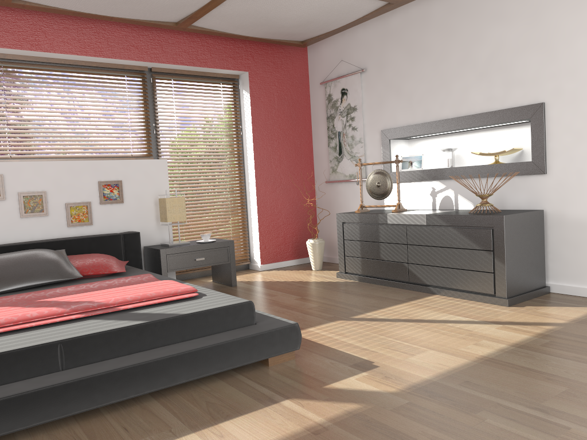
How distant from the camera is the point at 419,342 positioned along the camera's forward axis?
2.74 m

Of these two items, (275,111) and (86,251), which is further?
(275,111)

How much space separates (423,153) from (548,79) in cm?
143

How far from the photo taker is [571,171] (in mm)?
3521

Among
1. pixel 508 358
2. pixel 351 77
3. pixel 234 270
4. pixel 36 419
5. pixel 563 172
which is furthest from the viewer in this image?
pixel 351 77

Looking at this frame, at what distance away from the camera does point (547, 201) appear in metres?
3.67

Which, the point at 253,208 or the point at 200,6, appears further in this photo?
the point at 253,208

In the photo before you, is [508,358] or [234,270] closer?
[508,358]

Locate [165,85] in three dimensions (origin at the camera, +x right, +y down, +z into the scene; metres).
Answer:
(-1.27, -1.34, 5.04)

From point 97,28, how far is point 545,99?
368 centimetres

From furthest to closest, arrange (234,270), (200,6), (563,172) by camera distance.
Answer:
(234,270), (200,6), (563,172)

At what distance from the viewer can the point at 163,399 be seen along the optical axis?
2178mm

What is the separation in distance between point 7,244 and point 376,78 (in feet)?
11.6

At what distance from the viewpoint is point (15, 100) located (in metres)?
4.24

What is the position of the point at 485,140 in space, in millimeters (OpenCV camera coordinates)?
(1632, -674, 4313)

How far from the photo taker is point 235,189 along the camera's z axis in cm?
547

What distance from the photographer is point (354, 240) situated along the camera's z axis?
456 cm

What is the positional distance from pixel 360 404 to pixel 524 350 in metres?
1.02

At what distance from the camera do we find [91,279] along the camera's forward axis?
3.56 meters

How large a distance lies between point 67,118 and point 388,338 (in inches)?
133

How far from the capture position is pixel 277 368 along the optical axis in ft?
8.10

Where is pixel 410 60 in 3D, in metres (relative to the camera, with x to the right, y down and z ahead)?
(1.05, -1.44, 4.57)

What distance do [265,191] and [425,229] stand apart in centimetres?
208
